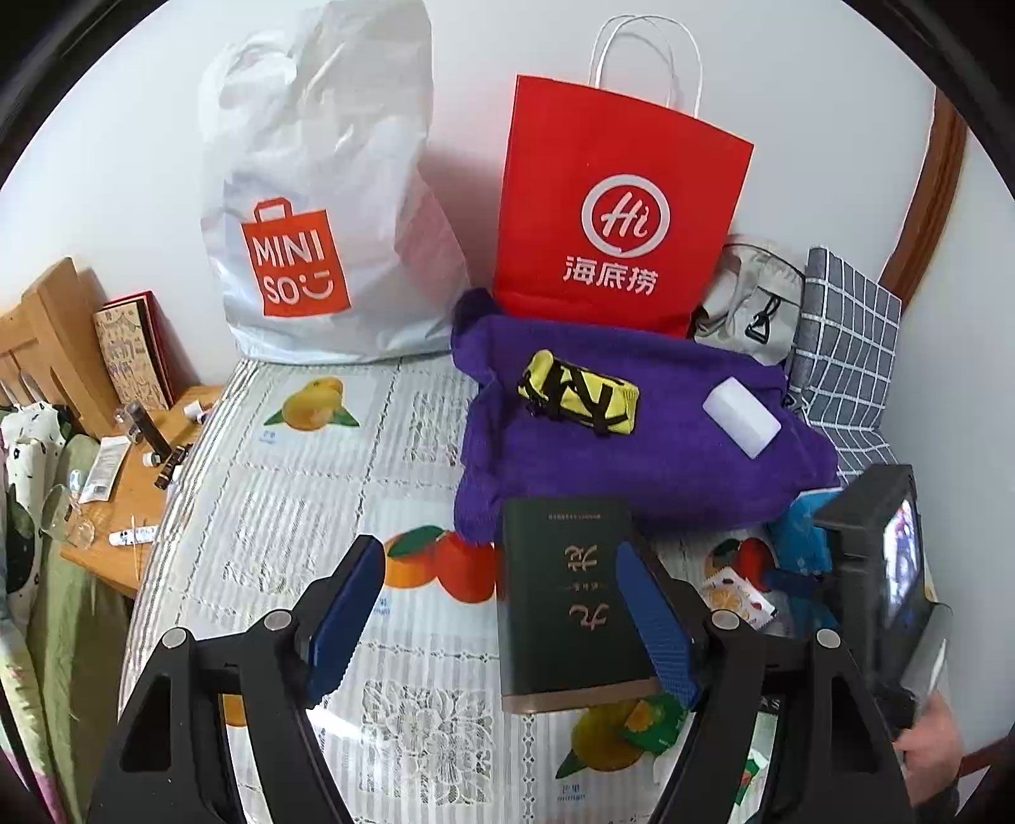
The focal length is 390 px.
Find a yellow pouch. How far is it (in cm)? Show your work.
Pixel: (558, 390)
Opposite edges: (523, 375), (634, 419)
Size in pixels = √((634 - 523)² + (419 - 375)²) = 119 px
Actual size ≈ 10.5 cm
Distance = focal length × actual size / size in pixels = 390 × 10.5 / 119 = 34.4 cm
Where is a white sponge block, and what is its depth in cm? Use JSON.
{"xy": [741, 416], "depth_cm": 33.6}
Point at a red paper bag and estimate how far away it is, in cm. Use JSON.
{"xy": [618, 201], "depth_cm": 29.1}
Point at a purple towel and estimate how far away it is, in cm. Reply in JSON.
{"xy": [682, 473], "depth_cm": 31.8}
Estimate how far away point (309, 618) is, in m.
0.072
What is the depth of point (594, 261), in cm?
34.2
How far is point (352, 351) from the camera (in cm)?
33.3
